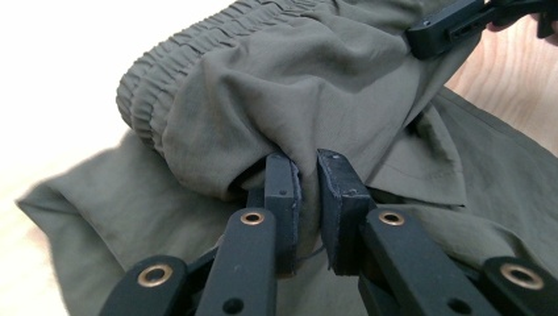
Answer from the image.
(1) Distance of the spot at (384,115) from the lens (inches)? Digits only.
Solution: 5.9
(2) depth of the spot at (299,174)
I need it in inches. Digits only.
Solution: 3.7
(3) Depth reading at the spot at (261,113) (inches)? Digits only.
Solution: 3.7
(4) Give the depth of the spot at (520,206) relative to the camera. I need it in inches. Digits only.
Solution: 7.6
